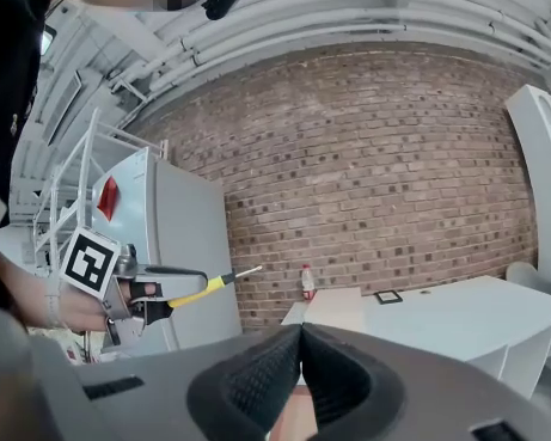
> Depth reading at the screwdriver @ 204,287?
About 26.3 centimeters.
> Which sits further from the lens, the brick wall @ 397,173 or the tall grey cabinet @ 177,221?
The brick wall.
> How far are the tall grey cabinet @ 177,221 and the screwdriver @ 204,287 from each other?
About 56.2 centimeters.
